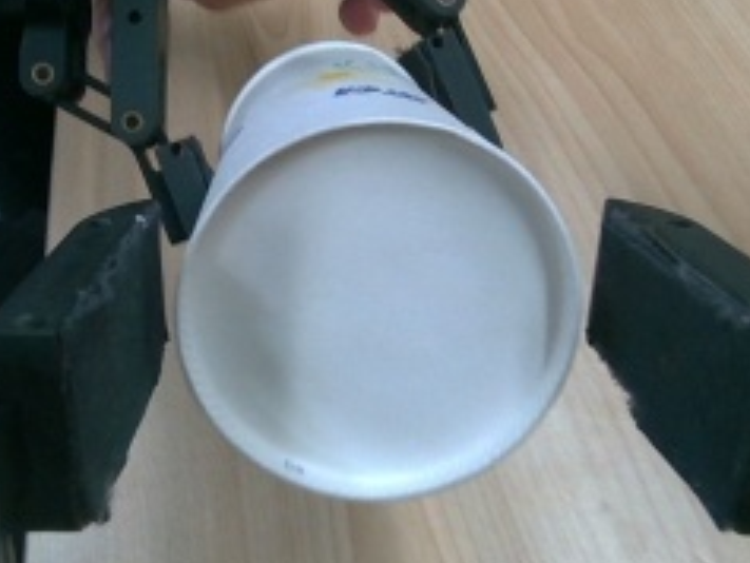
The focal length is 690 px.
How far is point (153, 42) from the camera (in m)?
0.155
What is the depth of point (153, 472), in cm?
19.7
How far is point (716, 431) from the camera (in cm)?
7.4
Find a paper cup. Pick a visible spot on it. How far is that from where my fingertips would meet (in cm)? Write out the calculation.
Where the fingertips would meet: at (372, 245), depth ≈ 11.2 cm
Paper cup: at (378, 311), depth ≈ 9.9 cm
Ahead = object depth - fingertip depth = 9.9 - 11.2 = -1.3 cm
Right of the fingertips ≈ 0.0 cm
Down from the fingertips ≈ 0.9 cm
Total distance = sqrt(ahead^2 + right^2 + down^2) = sqrt((-1.3)^2 + 0.0^2 + 0.9^2) = 1.6 cm
